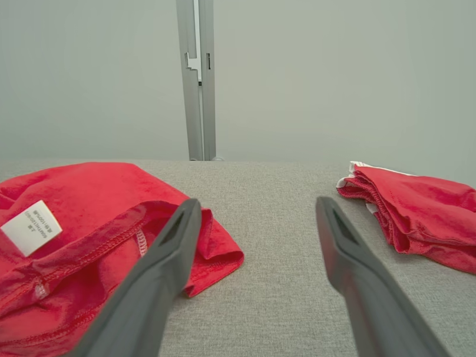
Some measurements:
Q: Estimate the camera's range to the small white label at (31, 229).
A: It's 0.194 meters away.
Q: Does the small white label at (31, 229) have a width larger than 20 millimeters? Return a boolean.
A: true
